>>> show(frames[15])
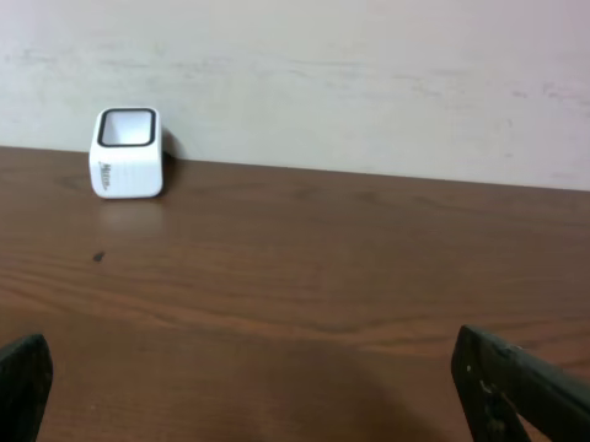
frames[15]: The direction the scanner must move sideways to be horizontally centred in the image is right.
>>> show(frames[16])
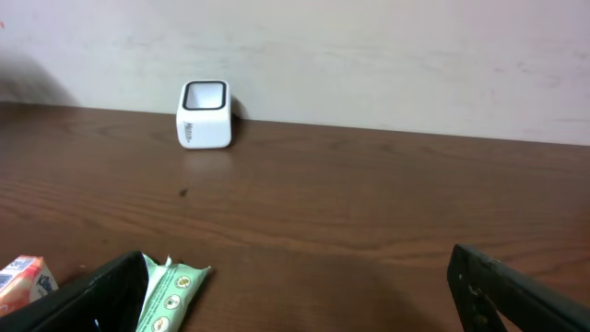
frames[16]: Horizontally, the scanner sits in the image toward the left.
